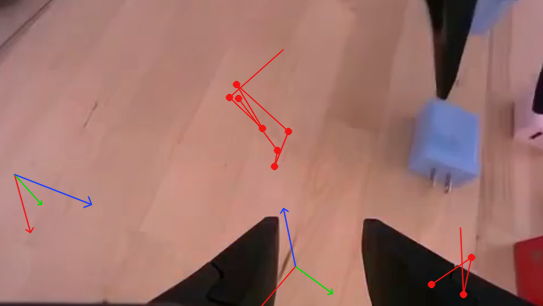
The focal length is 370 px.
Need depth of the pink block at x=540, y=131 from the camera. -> approx. 0.301 m
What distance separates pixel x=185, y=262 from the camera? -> approx. 0.232 m
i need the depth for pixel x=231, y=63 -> approx. 0.302 m
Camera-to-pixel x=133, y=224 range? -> approx. 0.237 m
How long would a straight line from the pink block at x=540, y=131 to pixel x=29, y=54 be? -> approx. 0.413 m
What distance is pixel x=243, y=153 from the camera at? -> approx. 0.270 m
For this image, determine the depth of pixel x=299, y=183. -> approx. 0.267 m
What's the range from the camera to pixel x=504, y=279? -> approx. 0.261 m
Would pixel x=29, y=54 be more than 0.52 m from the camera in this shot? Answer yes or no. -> no
